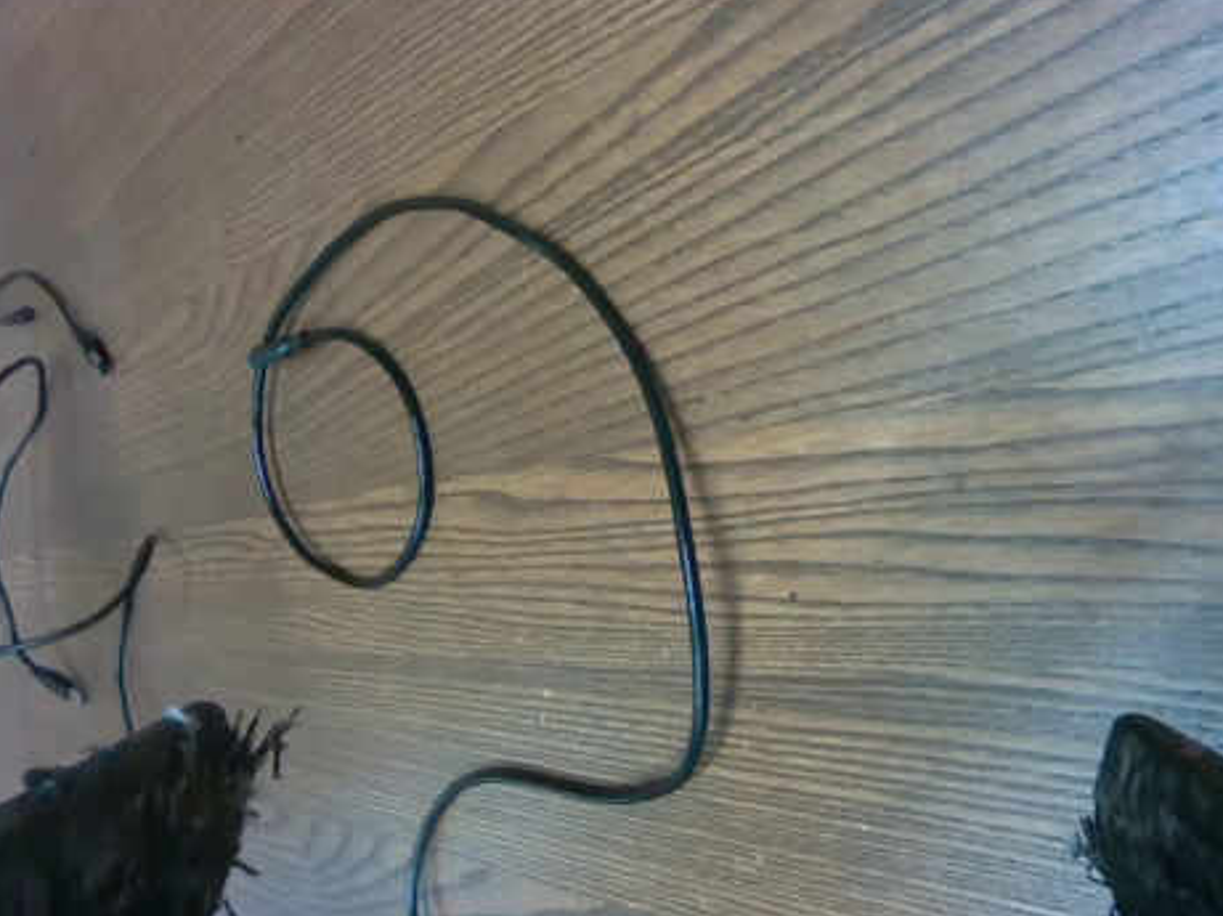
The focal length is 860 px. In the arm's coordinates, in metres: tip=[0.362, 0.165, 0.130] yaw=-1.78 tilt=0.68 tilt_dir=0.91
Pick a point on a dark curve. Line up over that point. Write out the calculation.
Dark curve: pixel (282, 346)
Going straight down, the gripper lands at: (1032, 515)
Offset right in the image ≈ -0.337 m
Offset up in the image ≈ 0.030 m
Image right, in the arm's axes = (cos(yaw), sin(yaw)) = (cos(-1.78), sin(-1.78)) = (-0.208, -0.978)
Image up, in the arm's axes = (-sin(yaw), cos(yaw)) = (0.978, -0.208)
Move = offset right × image right + offset up × image up = -0.337 × (-0.208, -0.978) + 0.030 × (0.978, -0.208) = (0.099, 0.323) m
Target = tip + move = (0.362, 0.165) + (0.099, 0.323) = (0.461, 0.488) m
Distance to move = √(0.099² + 0.323²) = 0.338 m
Lined up before the move (within 0.02 m)? 0.338 ≥ 0.02, so no
